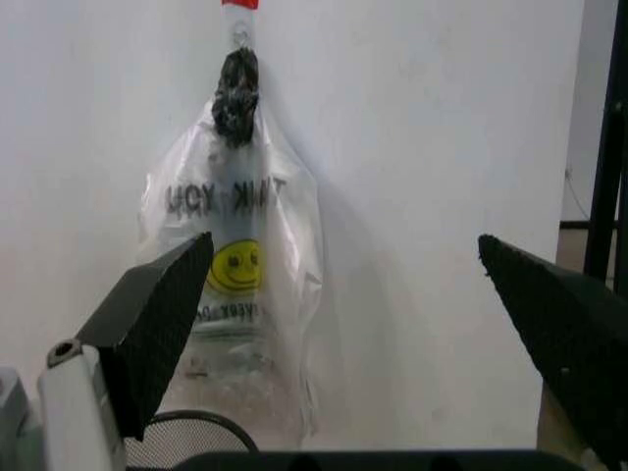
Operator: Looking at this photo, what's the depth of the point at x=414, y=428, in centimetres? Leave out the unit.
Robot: 54.3
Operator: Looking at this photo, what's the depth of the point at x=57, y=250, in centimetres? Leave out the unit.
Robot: 57.1
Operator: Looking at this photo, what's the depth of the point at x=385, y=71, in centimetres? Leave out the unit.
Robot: 48.0
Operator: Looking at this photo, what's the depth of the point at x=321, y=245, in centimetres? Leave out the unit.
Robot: 47.7
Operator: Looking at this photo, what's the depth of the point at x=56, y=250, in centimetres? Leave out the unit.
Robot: 57.1
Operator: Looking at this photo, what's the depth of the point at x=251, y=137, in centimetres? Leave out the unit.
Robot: 47.4
